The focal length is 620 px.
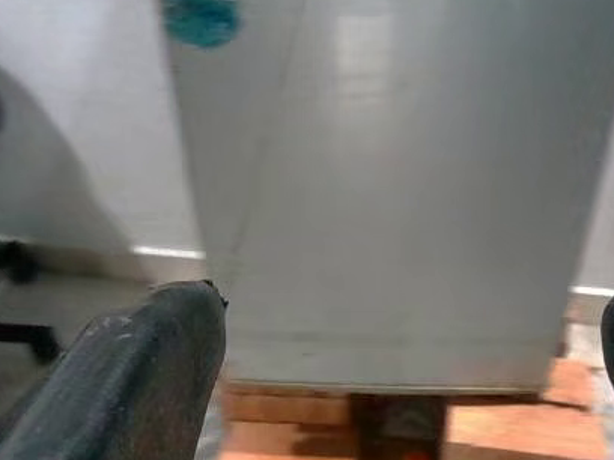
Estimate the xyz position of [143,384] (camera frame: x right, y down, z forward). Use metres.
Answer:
(-0.018, 0.018, 0.070)

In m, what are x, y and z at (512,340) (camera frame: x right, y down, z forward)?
(0.270, 0.145, 0.774)

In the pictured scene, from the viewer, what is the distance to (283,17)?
58.9cm

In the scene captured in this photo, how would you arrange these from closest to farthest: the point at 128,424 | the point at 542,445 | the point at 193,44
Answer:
the point at 128,424, the point at 193,44, the point at 542,445

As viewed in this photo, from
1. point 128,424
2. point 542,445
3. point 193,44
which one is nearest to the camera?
point 128,424

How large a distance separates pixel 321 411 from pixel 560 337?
38.5 cm

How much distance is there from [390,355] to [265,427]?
0.913 ft

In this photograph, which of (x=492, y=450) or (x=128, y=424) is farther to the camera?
(x=492, y=450)

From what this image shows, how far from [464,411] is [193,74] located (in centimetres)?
55.6

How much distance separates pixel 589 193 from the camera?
0.657 metres

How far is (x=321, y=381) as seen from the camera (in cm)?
82.8

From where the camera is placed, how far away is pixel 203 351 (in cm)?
9.3

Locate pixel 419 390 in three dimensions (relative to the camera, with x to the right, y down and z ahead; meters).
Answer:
(0.155, 0.222, 0.822)

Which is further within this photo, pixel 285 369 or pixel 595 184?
pixel 285 369

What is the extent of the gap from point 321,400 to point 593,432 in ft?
1.313

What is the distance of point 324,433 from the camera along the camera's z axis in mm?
942

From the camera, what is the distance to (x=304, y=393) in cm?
93.0

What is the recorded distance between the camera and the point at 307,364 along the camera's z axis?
2.676 feet

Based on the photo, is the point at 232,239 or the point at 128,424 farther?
the point at 232,239

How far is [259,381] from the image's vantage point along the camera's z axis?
839 millimetres

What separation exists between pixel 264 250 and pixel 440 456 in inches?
17.25

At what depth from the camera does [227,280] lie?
2.505 feet
